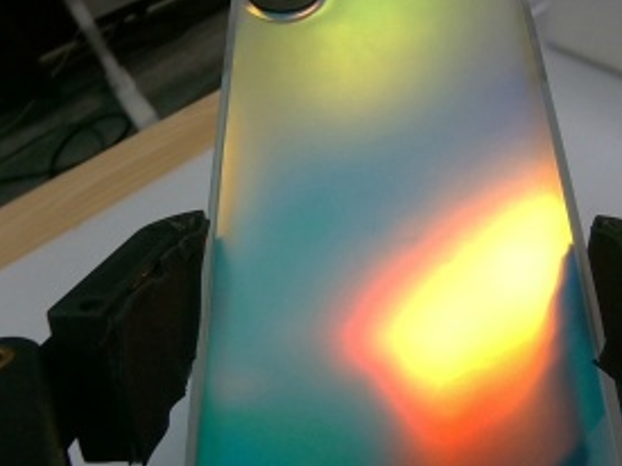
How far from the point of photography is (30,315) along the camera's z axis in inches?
12.20

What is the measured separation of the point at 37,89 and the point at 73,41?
1.410 feet

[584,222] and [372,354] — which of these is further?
[584,222]

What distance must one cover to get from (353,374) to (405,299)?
1.6 cm

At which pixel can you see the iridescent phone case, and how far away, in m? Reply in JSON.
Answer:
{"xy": [396, 249], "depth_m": 0.089}

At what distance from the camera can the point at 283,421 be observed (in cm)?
8.5

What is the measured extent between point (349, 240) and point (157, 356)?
0.038 m

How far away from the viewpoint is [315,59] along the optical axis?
9.9 cm

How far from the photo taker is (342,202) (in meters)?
0.092

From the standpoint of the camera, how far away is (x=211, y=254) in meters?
0.096

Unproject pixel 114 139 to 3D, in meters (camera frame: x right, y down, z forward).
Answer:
(-0.597, -0.287, 1.546)

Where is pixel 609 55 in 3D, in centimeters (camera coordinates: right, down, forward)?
(21.1, -12.6, 32.8)

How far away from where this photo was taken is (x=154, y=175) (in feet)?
1.308

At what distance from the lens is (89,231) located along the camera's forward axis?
0.347m

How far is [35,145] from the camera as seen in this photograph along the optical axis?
1.605m

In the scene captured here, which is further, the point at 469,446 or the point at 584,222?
the point at 584,222

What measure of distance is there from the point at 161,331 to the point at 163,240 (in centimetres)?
1.6

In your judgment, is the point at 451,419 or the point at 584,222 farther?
the point at 584,222
